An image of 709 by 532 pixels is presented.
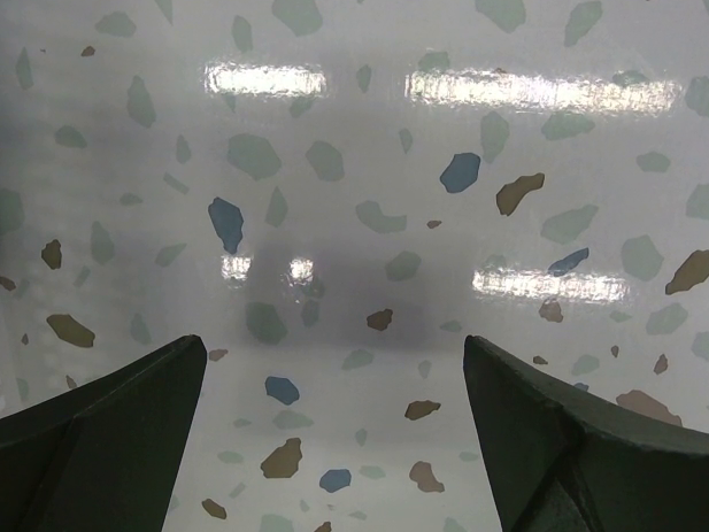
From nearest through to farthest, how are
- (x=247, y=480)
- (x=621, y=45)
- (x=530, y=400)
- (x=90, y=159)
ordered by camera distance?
1. (x=530, y=400)
2. (x=621, y=45)
3. (x=90, y=159)
4. (x=247, y=480)

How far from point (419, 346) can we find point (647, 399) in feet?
0.318

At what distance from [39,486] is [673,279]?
0.199 meters

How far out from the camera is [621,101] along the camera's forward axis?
0.151 meters

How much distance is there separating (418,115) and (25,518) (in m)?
0.146

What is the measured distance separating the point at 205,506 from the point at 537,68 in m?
0.233

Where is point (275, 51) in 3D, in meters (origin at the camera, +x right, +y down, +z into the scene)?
(-0.027, -0.073, 0.153)

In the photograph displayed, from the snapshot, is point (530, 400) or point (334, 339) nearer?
point (530, 400)

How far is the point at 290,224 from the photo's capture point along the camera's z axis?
0.557 feet

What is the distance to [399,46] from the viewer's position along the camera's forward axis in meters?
0.150

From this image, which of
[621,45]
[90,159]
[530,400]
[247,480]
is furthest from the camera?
[247,480]

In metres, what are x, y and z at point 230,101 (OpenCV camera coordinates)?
(-0.044, -0.058, 0.159)

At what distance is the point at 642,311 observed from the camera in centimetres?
17.1

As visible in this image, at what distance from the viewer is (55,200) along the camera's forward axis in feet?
0.566

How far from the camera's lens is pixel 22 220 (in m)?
0.175

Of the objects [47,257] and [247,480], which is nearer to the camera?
[47,257]

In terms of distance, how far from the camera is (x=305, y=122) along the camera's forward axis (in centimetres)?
15.9

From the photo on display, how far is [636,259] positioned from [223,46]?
0.167 m

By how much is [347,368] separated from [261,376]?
0.037m

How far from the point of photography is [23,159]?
168 millimetres

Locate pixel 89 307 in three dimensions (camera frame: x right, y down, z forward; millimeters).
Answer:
(-110, 17, 184)

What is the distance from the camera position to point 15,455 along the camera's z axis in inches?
2.57

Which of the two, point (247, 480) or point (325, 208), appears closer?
point (325, 208)
